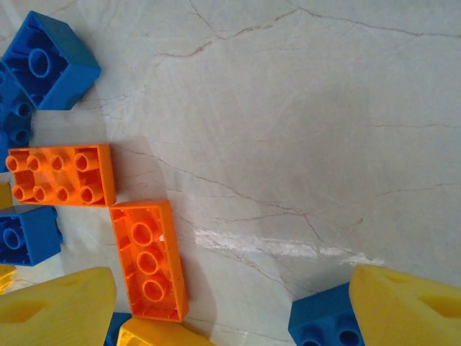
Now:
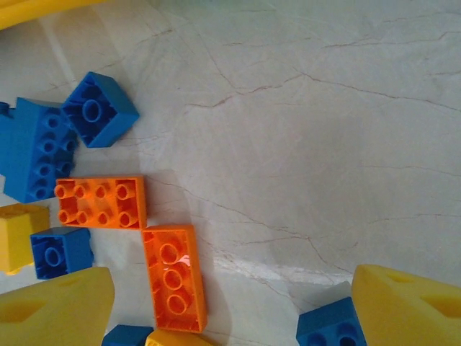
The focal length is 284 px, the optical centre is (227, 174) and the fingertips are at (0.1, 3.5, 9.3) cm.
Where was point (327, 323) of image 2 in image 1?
[325, 313]
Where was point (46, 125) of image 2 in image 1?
out of view
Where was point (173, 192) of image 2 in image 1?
[146, 162]
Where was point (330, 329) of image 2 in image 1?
[328, 321]
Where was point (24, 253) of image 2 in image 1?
out of view
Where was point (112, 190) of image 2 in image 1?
[71, 161]
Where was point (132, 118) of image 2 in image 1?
[92, 73]
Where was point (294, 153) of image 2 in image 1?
[287, 111]
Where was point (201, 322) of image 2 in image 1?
[180, 311]
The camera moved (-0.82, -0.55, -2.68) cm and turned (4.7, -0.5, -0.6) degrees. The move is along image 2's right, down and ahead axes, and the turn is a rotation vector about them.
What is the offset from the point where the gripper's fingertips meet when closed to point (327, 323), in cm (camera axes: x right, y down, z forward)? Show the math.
Match in image 1: (325, 313)
Lens distortion: small
Without the rotation = (325, 313) rotated by (-4.7, 0.5, 0.6) degrees = (331, 345)
Disparity in y = 345 - 323 = 22 px
Pixels from centre = 345 - 174 = 171 px
Depth = (focal length · move down - pixels from centre · move ahead) / disparity = (284 · (-0.55) - 171 · (-2.68)) / 22 = (-156.2 - (-458.28)) / 22 = 302.08 / 22 = 13.7 cm
Right of the camera = (x - centre x) · depth / focal length = (327 - 227) · 13.7 / 284 = 4.8 cm
Down from the camera = (y - centre y) · depth / focal length = (323 - 174) · 13.7 / 284 = 7.2 cm
Offset = (right, down, depth) - fingertips = (4.8, 7.2, 13.7) - (0.1, 3.5, 9.3) = (4.7, 3.7, 4.4) cm
Is that point where the fingertips would close? no
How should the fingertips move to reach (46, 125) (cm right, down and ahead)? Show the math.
Match in image 1: out of view, so can't triangulate
Depth ≈ 16.9 cm
Right of the camera = (x - centre x) · depth / focal length = (46 - 227) · 16.9 / 284 = -10.8 cm
Down from the camera = (y - centre y) · depth / focal length = (125 - 174) · 16.9 / 284 = -2.9 cm
Offset = (right, down, depth) - fingertips = (-10.8, -2.9, 16.9) - (0.1, 3.5, 9.3) = (-10.9, -6.4, 7.6) cm
Is that point where the fingertips would close? no
